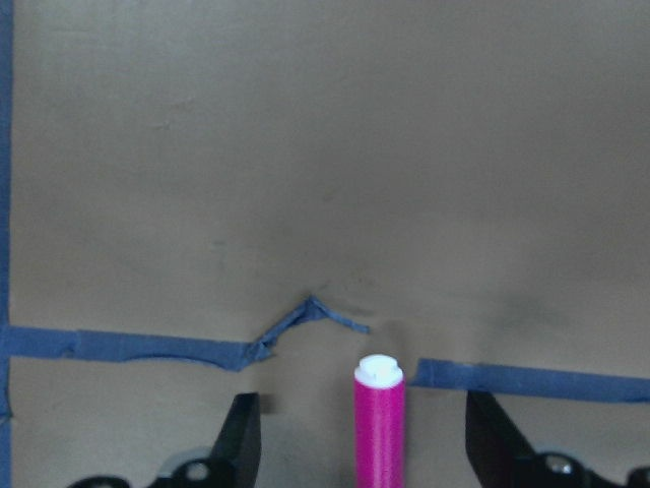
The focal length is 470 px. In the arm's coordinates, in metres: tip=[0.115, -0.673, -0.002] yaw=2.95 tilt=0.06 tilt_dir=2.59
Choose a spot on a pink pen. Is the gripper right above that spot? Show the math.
Pink pen: pixel (378, 375)
Going straight down, the gripper lands at: (362, 417)
Offset right in the picture: about 0.003 m
Offset up in the picture: about 0.021 m
Picture right, in the arm's axes = (cos(yaw), sin(yaw)) = (cos(2.95), sin(2.95)) = (-0.982, 0.190)
Picture up, in the arm's axes = (-sin(yaw), cos(yaw)) = (-0.190, -0.982)
Move = offset right * picture right + offset up * picture up = 0.003 * (-0.982, 0.190) + 0.021 * (-0.190, -0.982) = (-0.007, -0.020) m
New position = tip + move = (0.115, -0.673) + (-0.007, -0.020) = (0.108, -0.693) m
Length of the move = sqrt((-0.007)^2 + (-0.020)^2) = 0.021 m
Lined up (within 0.02 m)? 0.021 >= 0.02, so no
